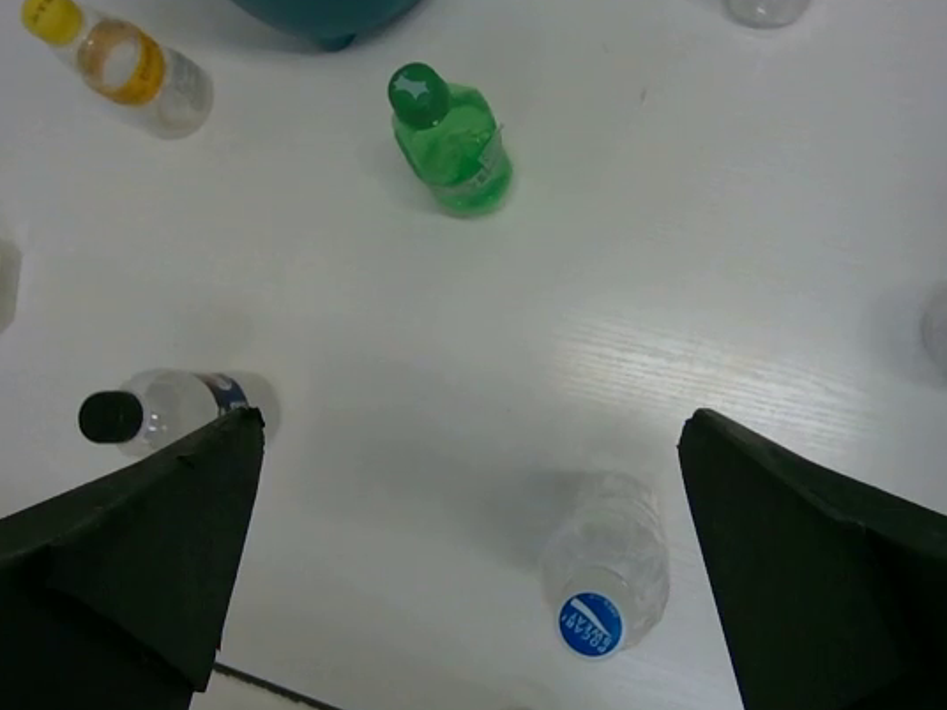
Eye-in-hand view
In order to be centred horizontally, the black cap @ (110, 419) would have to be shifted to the right.
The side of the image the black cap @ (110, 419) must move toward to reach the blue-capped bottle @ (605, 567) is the right.
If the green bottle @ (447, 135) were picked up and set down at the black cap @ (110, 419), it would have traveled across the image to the left.
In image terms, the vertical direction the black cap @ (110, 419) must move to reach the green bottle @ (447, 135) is up.
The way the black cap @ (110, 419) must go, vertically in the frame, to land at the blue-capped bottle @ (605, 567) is down.
